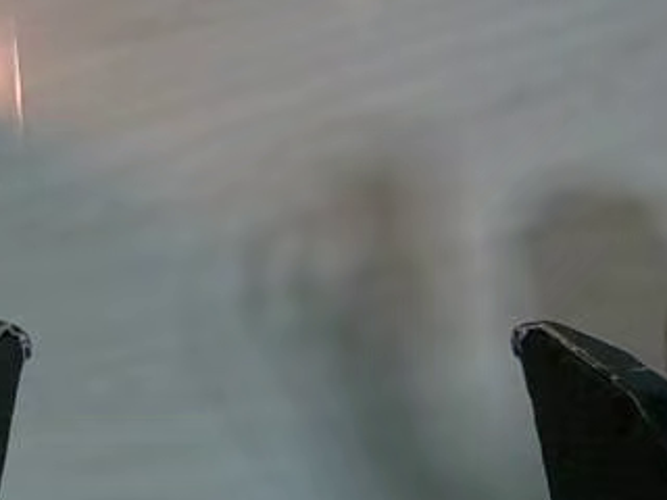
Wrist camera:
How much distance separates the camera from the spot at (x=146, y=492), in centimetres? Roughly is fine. 57 centimetres
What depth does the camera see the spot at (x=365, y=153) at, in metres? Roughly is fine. 0.59 metres
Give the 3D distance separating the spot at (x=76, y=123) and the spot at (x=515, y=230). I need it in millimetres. 344 millimetres
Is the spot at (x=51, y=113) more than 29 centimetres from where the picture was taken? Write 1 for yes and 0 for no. 1
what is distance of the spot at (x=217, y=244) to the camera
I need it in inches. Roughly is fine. 24 inches
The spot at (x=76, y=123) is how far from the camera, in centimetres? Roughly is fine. 66 centimetres
